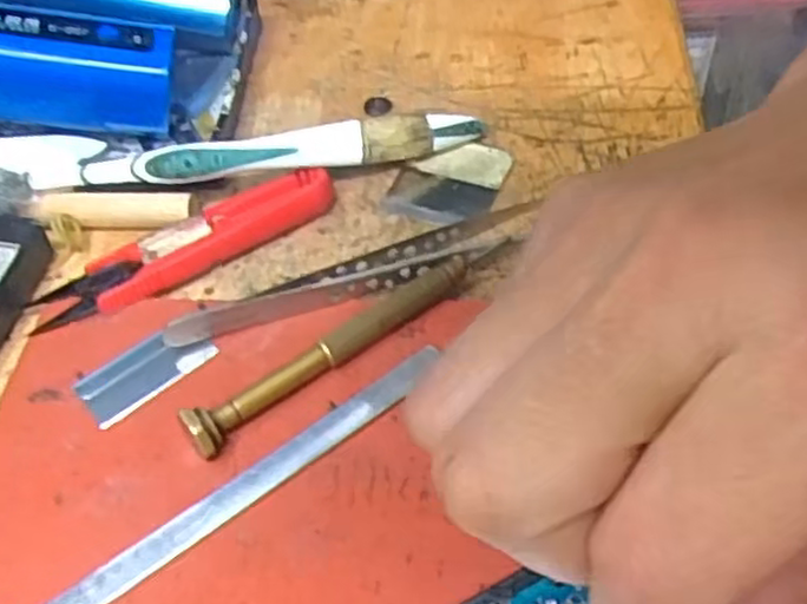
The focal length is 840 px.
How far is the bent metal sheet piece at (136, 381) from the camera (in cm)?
23.8
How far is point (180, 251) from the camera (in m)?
0.260
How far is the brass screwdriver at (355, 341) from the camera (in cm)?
23.5
